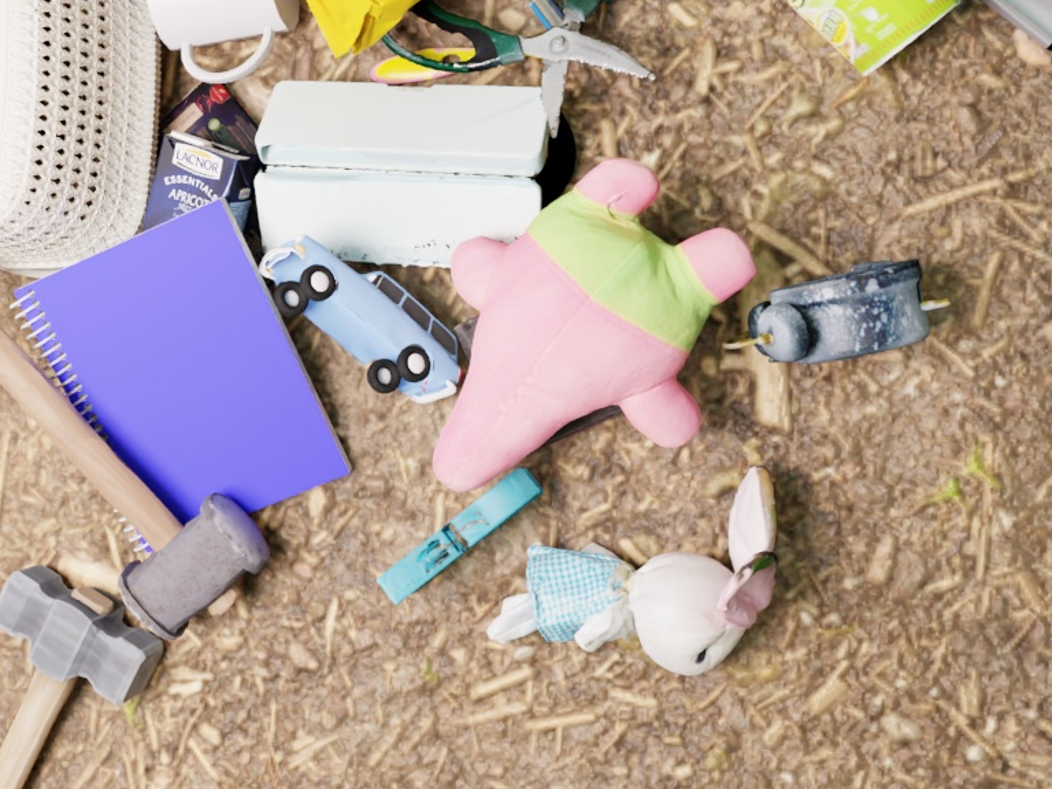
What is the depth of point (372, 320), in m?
0.810
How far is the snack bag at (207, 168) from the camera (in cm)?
91.0
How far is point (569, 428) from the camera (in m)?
0.824
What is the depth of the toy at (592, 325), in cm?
78.5
